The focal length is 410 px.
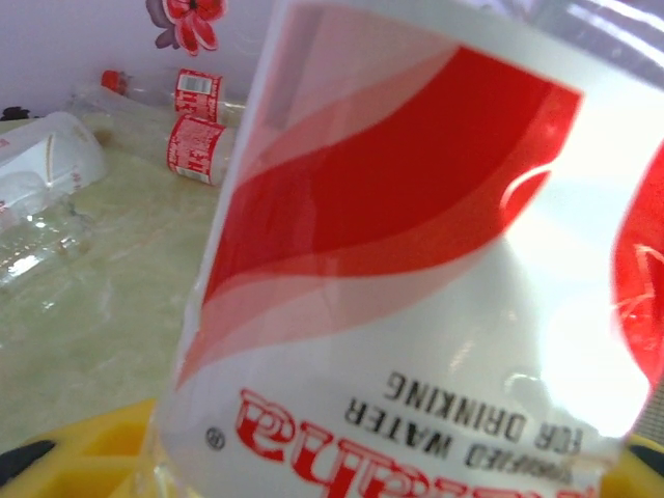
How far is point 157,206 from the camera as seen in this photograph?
413 millimetres

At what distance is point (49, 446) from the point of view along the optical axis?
6.7 cm

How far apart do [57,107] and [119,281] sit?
0.253 m

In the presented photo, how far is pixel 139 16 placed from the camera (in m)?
0.432

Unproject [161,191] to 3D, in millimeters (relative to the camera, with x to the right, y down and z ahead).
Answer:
(-179, -60, 426)

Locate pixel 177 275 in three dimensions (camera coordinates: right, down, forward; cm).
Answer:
(-14.2, 2.5, 37.4)

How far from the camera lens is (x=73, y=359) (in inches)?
12.33

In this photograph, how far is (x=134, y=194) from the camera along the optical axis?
41.5cm

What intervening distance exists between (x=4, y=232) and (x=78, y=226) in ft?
0.187

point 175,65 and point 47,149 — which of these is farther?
point 175,65

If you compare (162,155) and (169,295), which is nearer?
(169,295)

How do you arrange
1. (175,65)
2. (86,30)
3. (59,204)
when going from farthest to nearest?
(175,65), (86,30), (59,204)

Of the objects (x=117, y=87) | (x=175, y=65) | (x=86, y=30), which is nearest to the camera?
(x=86, y=30)

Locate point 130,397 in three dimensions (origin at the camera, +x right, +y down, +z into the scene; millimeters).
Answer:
(-153, 113, 306)

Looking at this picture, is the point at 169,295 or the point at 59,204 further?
the point at 59,204

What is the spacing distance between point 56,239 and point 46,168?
0.064 m

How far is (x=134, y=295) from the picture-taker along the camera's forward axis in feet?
1.161

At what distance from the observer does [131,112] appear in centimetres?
47.7

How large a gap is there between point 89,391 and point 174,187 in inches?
8.52

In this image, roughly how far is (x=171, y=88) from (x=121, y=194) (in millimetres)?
162

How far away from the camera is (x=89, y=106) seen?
46.5cm

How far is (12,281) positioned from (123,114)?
0.231m

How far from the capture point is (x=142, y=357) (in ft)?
1.069
